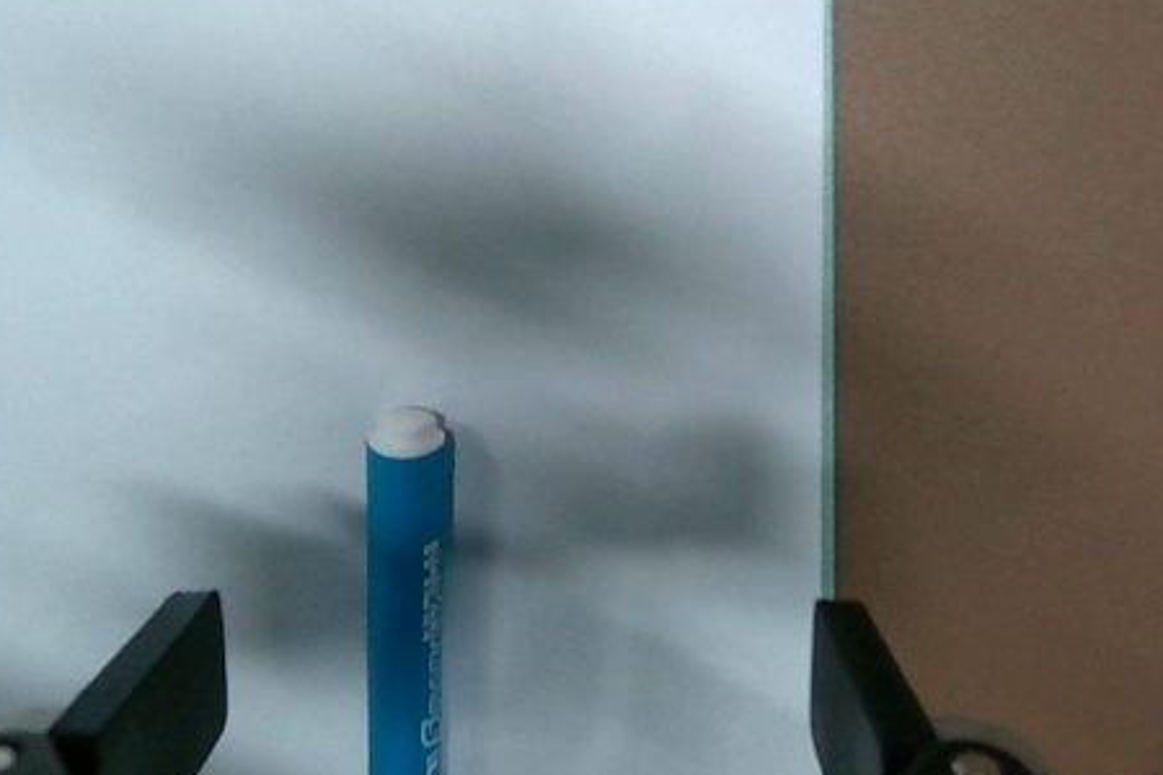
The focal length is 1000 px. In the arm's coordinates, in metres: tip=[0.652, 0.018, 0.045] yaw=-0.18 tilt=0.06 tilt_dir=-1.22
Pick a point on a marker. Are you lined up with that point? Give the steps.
Marker: pixel (407, 631)
Spot straight below the gripper: (532, 509)
Error right in the picture ≈ -0.025 m
Error up in the picture ≈ -0.021 m
Picture right, in the arm's axes = (cos(yaw), sin(yaw)) = (cos(-0.18), sin(-0.18)) = (0.984, -0.179)
Picture up, in the arm's axes = (-sin(yaw), cos(yaw)) = (0.179, 0.984)
Move = error right * picture right + error up * picture up = -0.025 * (0.984, -0.179) + (-0.021) * (0.179, 0.984) = (-0.028, -0.016) m
New position = tip + move = (0.652, 0.018) + (-0.028, -0.016) = (0.624, 0.002) m
Distance to move = sqrt((-0.028)^2 + (-0.016)^2) = 0.032 m
Lined up (within 0.02 m)? 0.032 >= 0.02, so no
